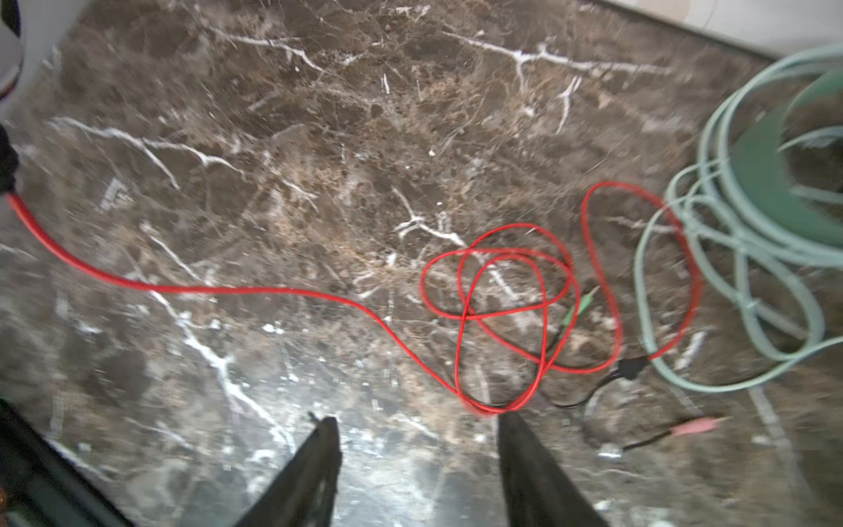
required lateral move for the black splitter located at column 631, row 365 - Right.
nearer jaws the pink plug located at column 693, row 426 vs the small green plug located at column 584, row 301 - The small green plug.
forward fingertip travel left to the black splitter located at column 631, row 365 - 12.7 cm.
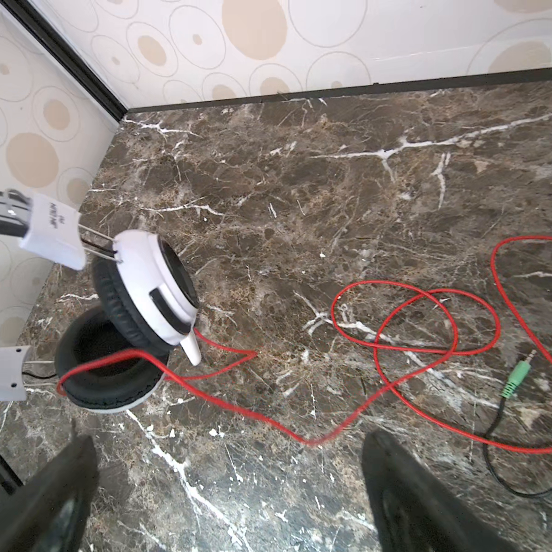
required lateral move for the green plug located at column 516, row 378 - Right.
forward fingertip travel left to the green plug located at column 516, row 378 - 14.0 cm.
